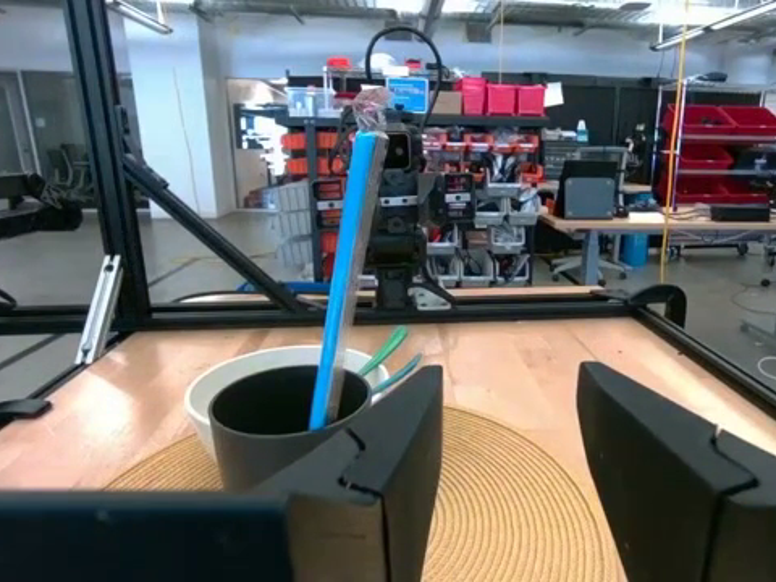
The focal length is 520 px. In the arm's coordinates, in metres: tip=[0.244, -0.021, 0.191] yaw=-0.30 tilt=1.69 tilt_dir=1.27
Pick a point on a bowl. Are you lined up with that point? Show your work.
Bowl: pixel (206, 382)
Spot straight below the gripper: below the picture
Error right in the picture ≈ -0.208 m
Error up in the picture ≈ 0.275 m
Picture right, in the arm's axes = (cos(yaw), sin(yaw)) = (cos(-0.30), sin(-0.30)) = (0.955, -0.296)
Picture up, in the arm's axes = (-sin(yaw), cos(yaw)) = (0.296, 0.955)
Move = error right × picture right + error up × picture up = -0.208 × (0.955, -0.296) + 0.275 × (0.296, 0.955) = (-0.117, 0.324) m
Target = tip + move = (0.244, -0.021) + (-0.117, 0.324) = (0.127, 0.303) m
Distance to move = √((-0.117)² + 0.324²) = 0.344 m
Lined up (within 0.02 m)? 0.344 ≥ 0.02, so no
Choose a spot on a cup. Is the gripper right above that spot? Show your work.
Cup: pixel (259, 409)
Spot straight below the gripper: below the picture
Error right in the picture ≈ -0.115 m
Error up in the picture ≈ 0.150 m
Picture right, in the arm's axes = (cos(yaw), sin(yaw)) = (cos(-0.30), sin(-0.30)) = (0.955, -0.296)
Picture up, in the arm's axes = (-sin(yaw), cos(yaw)) = (0.296, 0.955)
Move = error right × picture right + error up × picture up = -0.115 × (0.955, -0.296) + 0.150 × (0.296, 0.955) = (-0.065, 0.177) m
Target = tip + move = (0.244, -0.021) + (-0.065, 0.177) = (0.179, 0.156) m
Distance to move = √((-0.065)² + 0.177²) = 0.189 m
Lined up (within 0.02 m)? 0.189 ≥ 0.02, so no
